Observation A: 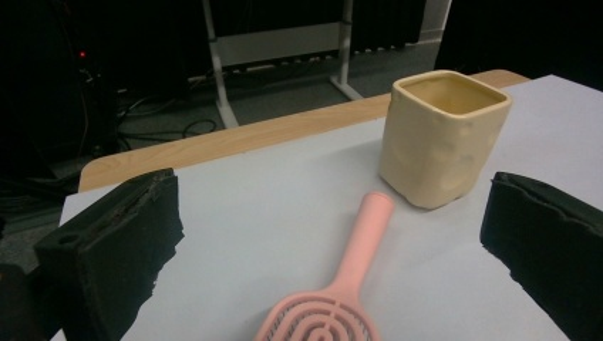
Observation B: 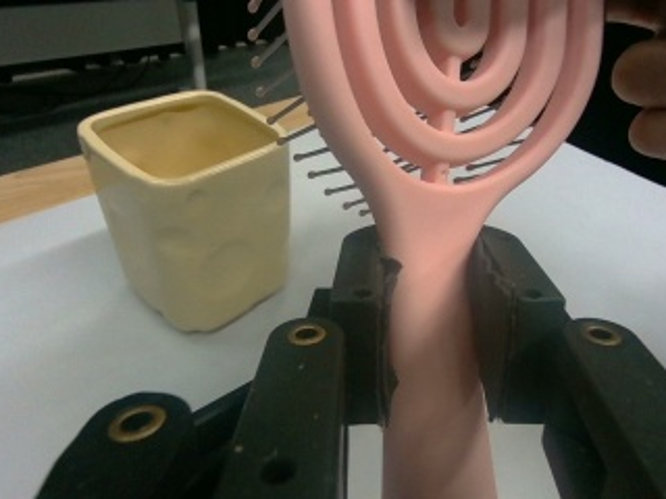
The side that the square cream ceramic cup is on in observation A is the right.
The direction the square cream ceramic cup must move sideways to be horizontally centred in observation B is right.
